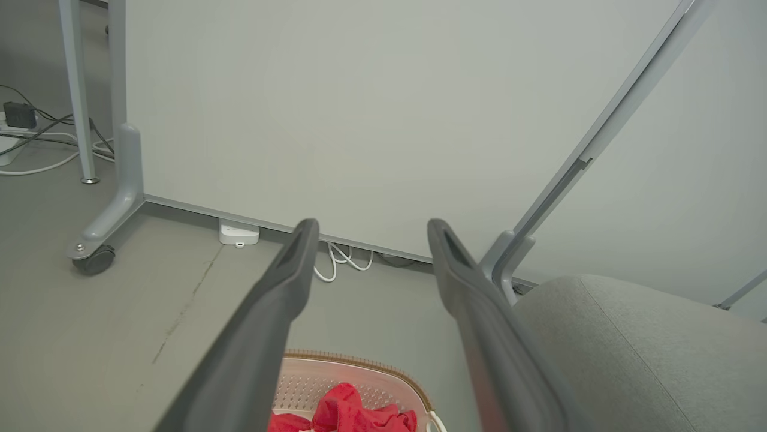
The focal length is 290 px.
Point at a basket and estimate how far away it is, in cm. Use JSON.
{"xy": [315, 371], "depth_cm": 45.0}
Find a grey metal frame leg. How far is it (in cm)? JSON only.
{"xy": [126, 203], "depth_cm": 63.5}
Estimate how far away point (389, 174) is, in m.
0.71
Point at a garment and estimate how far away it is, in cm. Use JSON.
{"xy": [342, 416], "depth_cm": 35.8}
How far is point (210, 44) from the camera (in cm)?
52.4
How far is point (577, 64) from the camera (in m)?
0.60
